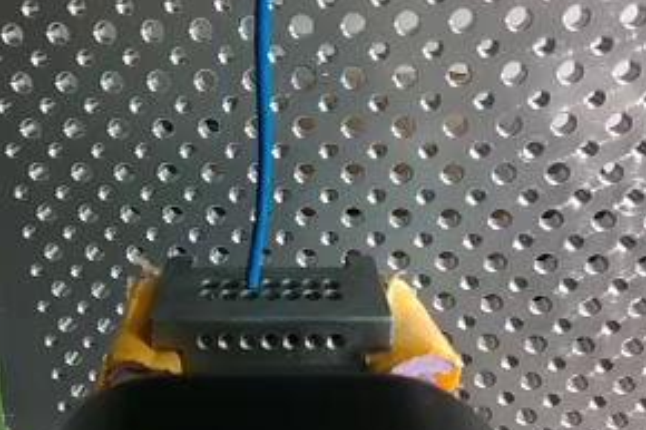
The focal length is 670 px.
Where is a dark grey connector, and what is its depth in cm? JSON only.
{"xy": [270, 299], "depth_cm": 11.9}
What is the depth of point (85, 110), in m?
0.287
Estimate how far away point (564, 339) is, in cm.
29.8
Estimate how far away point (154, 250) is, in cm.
31.0
